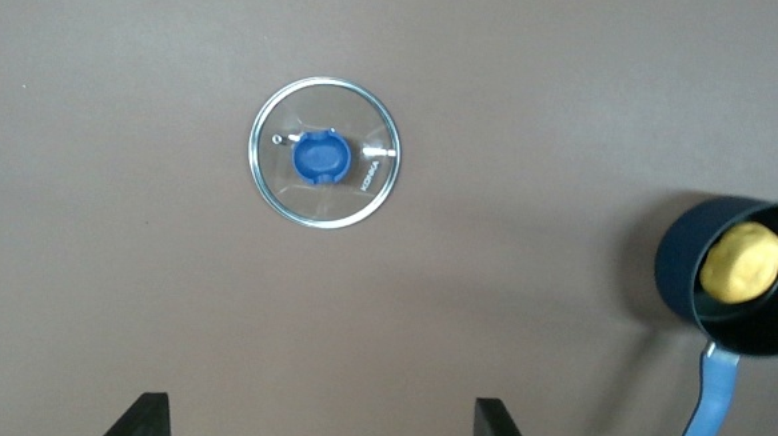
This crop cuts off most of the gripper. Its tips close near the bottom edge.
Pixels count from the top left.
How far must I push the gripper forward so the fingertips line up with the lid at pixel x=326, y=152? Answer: 0.393 m
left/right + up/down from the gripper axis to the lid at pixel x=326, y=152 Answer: 0.021 m to the left and 0.112 m up
